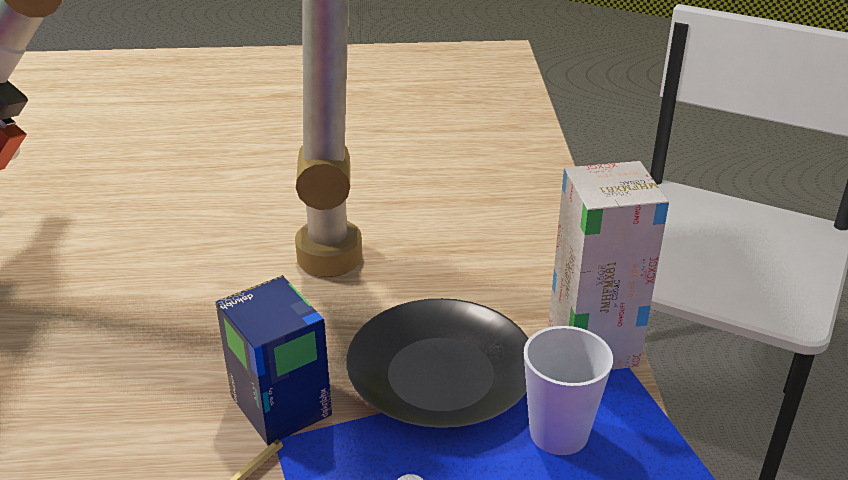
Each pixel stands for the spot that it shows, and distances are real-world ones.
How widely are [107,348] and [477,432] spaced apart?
1.249ft

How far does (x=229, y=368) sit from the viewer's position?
83.9 cm

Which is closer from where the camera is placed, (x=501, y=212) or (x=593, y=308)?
(x=593, y=308)

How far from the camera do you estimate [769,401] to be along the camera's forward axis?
2104 mm

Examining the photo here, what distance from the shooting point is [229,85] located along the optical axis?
141.4cm

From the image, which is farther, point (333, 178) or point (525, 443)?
point (333, 178)

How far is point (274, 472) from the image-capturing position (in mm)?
794

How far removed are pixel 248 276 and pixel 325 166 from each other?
0.549 ft

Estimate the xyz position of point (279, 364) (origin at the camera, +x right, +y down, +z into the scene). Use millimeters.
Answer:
(-121, 104, 778)

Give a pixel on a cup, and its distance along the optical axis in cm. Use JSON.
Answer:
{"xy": [561, 402], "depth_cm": 76.1}

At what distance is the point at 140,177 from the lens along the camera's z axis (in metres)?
1.193

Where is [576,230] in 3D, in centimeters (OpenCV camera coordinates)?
(13.5, -0.8, 81.9)

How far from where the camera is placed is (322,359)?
0.805 metres

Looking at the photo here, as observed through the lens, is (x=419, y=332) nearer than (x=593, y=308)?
No

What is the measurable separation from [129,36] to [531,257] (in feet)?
10.506

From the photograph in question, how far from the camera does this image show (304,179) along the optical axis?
94.9 cm

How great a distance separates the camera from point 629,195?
0.799 meters

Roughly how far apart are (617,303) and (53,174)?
29.85 inches
